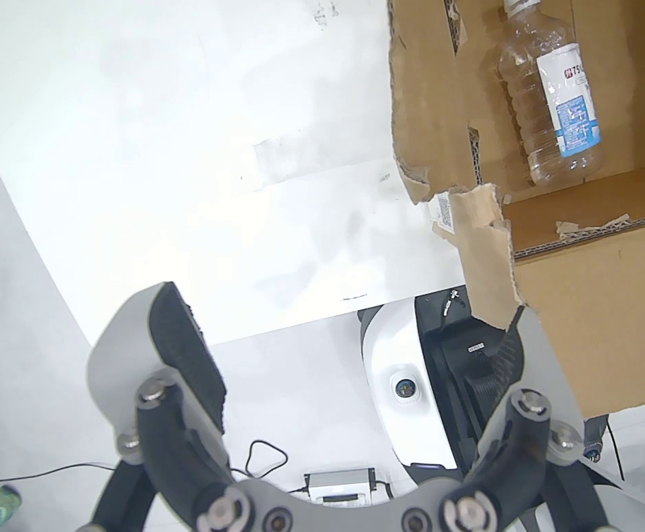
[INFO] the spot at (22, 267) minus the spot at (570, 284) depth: 0.92 m.
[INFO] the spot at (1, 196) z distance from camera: 1.08 m.
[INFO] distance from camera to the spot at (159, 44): 0.35 m.
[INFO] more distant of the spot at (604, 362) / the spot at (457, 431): The spot at (457, 431).
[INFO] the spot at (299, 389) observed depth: 1.17 m.
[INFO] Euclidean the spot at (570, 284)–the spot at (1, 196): 1.51 m.
